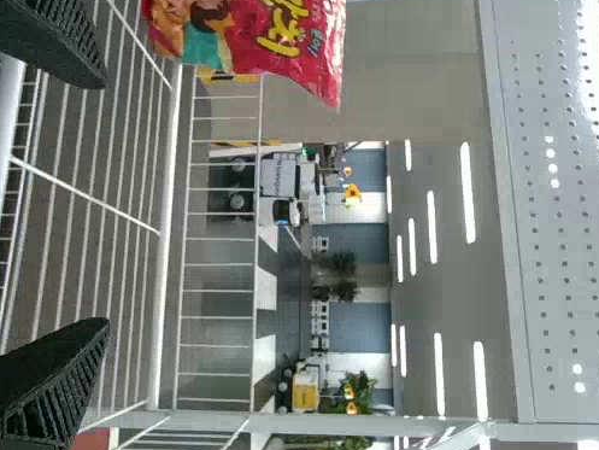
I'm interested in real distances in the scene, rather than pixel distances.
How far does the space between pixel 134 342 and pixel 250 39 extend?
0.306 m

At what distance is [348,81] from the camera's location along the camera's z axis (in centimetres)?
173.9

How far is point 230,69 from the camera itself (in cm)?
48.2

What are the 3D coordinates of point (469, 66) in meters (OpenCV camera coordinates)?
(0.598, -0.558, 1.647)

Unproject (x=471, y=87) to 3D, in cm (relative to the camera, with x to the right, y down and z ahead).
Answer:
(65.5, -52.4, 178.4)

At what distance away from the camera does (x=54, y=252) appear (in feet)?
1.029

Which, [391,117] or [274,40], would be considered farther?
[391,117]

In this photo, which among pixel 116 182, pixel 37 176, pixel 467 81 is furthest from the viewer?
pixel 467 81

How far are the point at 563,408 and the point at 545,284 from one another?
112 millimetres

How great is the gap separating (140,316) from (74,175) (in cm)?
17.3

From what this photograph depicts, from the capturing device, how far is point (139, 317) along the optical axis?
45.0 cm

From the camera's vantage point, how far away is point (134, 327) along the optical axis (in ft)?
1.441

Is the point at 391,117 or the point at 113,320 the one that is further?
the point at 391,117

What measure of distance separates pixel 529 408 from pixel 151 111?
458mm

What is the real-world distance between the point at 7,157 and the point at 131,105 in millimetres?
190

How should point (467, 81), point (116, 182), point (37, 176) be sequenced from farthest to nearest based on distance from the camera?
point (467, 81)
point (116, 182)
point (37, 176)

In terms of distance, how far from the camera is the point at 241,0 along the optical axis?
438 millimetres

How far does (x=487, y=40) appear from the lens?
51.1 centimetres

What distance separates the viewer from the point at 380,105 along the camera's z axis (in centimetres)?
194.6

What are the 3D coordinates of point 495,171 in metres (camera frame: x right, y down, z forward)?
(0.199, -0.054, 0.481)

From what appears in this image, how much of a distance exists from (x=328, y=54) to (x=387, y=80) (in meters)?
1.339

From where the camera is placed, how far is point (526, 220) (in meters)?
0.472

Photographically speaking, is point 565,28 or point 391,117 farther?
point 391,117
